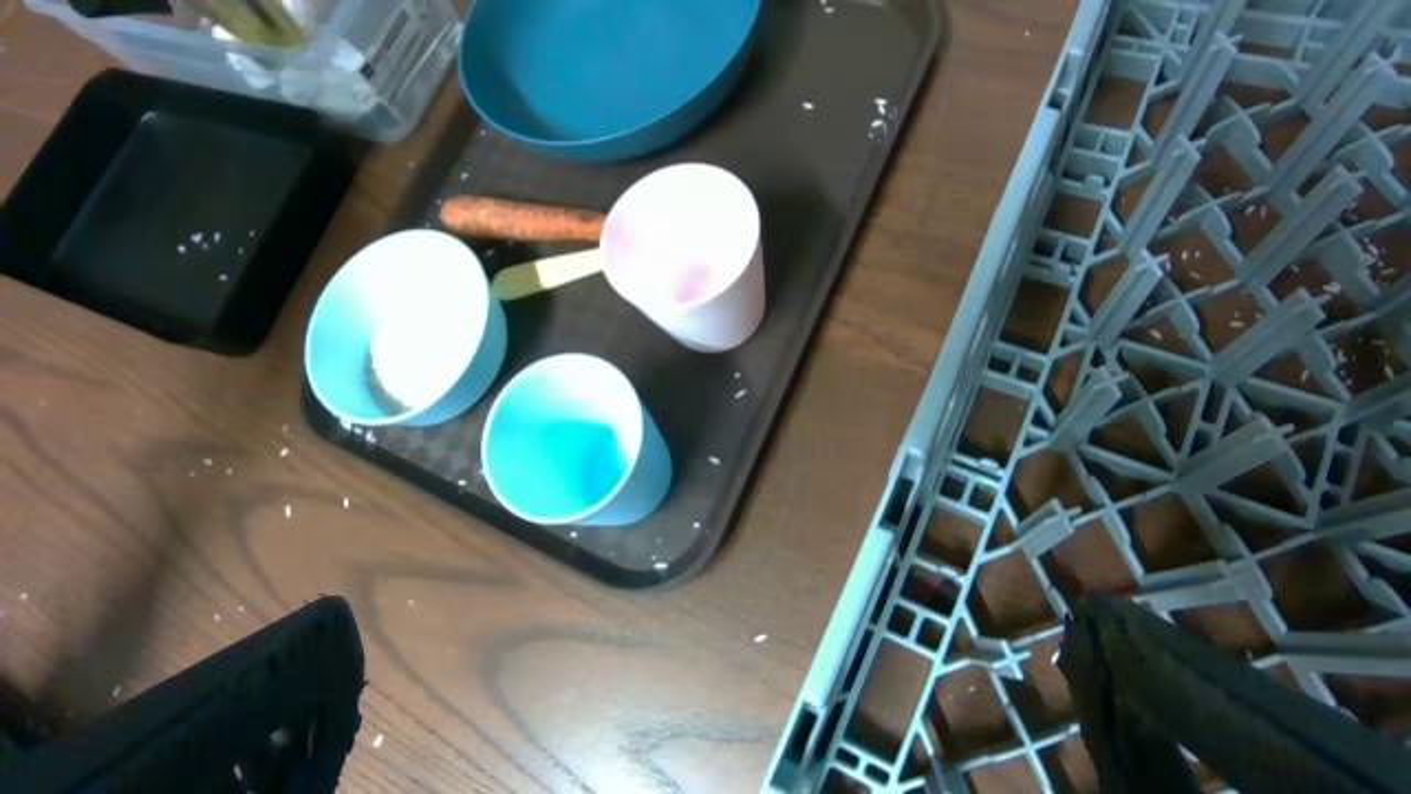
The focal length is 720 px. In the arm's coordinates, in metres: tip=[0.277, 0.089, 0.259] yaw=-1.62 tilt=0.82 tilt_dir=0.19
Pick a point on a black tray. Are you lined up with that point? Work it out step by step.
Black tray: pixel (801, 133)
Where the gripper would land if it went straight down: (822, 662)
Offset right in the image ≈ -0.005 m
Offset up in the image ≈ 0.302 m
Image right, in the arm's axes = (cos(yaw), sin(yaw)) = (cos(-1.62), sin(-1.62)) = (-0.049, -0.999)
Image up, in the arm's axes = (-sin(yaw), cos(yaw)) = (0.999, -0.049)
Move = offset right * image right + offset up * image up = -0.005 * (-0.049, -0.999) + 0.302 * (0.999, -0.049) = (0.302, -0.010) m
New position = tip + move = (0.277, 0.089) + (0.302, -0.010) = (0.579, 0.079) m
Distance to move = sqrt(0.302^2 + (-0.010)^2) = 0.302 m
Lined up (within 0.02 m)? 0.302 >= 0.02, so no
